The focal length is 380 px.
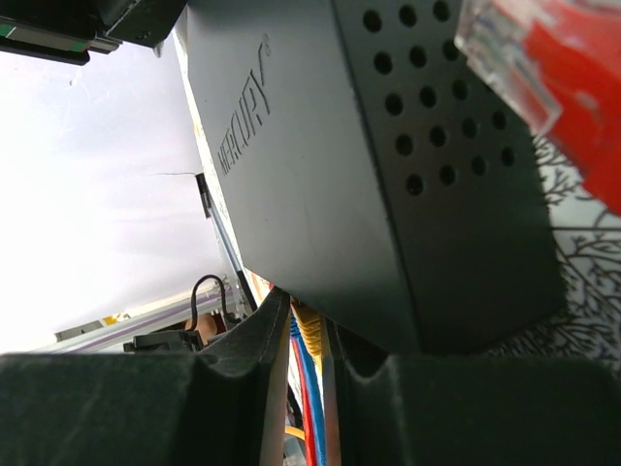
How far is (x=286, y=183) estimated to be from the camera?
0.092 m

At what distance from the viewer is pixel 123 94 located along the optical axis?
0.484 metres

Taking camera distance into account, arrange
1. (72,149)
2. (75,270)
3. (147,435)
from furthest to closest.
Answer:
(75,270)
(72,149)
(147,435)

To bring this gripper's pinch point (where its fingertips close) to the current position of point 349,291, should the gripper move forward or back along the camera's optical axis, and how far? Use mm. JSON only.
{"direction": "back", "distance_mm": 72}

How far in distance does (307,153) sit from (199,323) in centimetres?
71.3

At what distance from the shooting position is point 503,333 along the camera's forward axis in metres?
0.063

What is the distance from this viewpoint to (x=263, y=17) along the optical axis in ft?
0.246

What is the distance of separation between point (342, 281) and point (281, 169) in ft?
0.105

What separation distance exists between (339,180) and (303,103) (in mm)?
17

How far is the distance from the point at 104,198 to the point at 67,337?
12.62 inches

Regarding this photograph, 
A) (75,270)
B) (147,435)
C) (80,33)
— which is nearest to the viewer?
(147,435)

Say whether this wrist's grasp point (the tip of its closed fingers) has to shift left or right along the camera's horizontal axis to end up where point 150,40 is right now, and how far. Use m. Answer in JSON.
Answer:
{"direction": "left", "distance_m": 0.059}

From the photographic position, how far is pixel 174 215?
64.3cm

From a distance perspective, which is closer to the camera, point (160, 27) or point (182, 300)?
point (160, 27)

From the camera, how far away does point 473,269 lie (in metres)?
0.061

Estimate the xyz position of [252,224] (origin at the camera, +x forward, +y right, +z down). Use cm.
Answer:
(13.5, -2.1, -0.4)

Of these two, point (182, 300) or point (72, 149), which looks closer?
point (72, 149)

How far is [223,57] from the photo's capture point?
10.9 centimetres

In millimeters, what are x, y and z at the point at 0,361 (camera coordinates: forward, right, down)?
(33, -27, 11)

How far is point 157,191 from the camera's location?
0.599 metres

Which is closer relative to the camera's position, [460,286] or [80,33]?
[460,286]

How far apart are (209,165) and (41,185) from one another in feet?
0.801

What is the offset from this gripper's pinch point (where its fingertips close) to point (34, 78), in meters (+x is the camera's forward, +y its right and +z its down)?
(0.281, -0.314, -0.201)

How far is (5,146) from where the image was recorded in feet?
1.513

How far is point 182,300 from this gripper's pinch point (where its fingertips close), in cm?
68.2

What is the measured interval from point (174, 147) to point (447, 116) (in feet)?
1.849

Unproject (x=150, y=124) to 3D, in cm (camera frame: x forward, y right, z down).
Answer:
(52.6, -22.2, -15.6)
